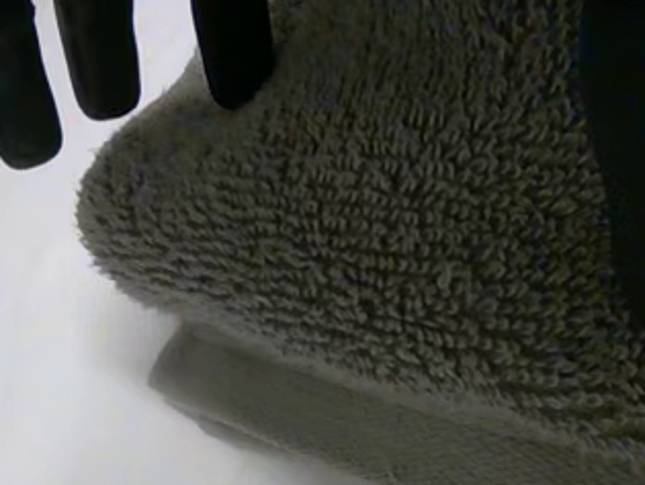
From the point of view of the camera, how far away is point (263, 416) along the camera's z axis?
17.1 cm

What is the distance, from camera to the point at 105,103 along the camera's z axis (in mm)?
161

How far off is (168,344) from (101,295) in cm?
5.3

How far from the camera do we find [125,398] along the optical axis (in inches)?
8.36

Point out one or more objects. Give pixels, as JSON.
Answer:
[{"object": "towel", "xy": [443, 234]}]

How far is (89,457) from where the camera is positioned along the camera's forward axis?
208mm

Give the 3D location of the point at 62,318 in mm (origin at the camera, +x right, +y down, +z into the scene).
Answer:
(-86, 25, 259)

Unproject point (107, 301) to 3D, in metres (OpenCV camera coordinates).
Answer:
(-0.067, 0.018, 0.247)

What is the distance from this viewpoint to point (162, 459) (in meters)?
0.190

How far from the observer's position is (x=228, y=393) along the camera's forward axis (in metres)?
0.181

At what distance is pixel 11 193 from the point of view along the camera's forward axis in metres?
0.354

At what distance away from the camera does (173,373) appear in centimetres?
20.1
